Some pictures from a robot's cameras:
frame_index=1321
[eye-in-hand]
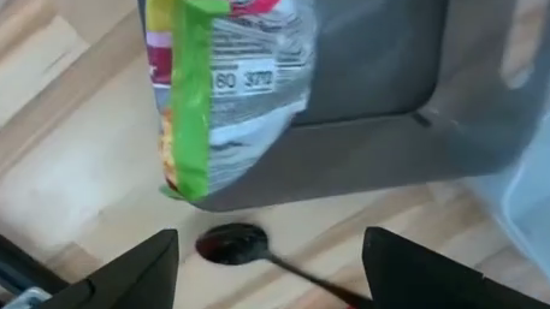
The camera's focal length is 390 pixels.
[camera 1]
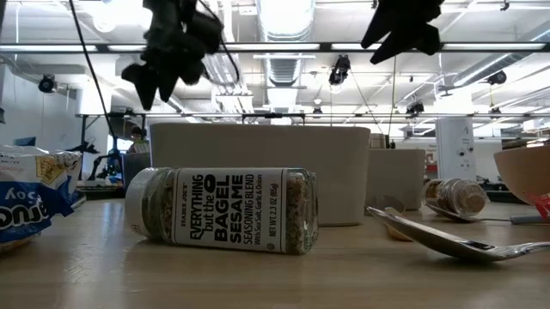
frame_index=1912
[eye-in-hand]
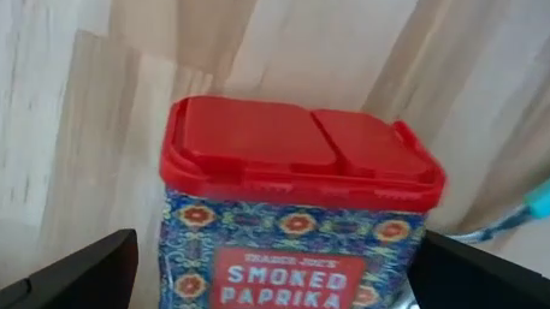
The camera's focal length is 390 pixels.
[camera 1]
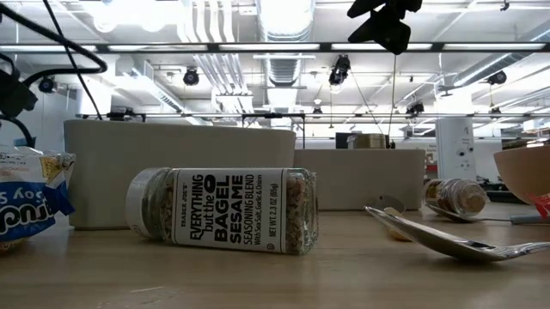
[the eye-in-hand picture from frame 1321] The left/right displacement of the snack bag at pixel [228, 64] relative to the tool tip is 0.014 m left.
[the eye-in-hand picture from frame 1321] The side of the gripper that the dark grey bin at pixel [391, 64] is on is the right.
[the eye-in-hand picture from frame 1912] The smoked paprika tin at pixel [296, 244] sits 0.089 m from the camera.
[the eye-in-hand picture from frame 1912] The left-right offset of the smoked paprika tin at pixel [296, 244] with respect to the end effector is 0.004 m right.
